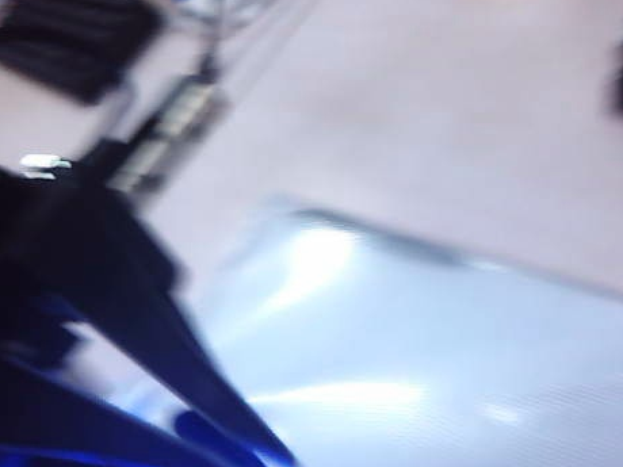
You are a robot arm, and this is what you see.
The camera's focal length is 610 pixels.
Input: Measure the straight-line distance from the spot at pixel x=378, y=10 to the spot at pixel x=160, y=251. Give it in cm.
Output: About 41.9 centimetres
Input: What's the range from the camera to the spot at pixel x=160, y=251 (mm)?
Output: About 186 millimetres
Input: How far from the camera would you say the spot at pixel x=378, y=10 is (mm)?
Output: About 540 millimetres
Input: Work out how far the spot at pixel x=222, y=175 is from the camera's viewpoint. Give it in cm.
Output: About 52.4 centimetres
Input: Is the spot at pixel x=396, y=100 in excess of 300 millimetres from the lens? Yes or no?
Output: Yes
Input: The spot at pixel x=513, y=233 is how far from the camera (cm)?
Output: About 36.5 centimetres
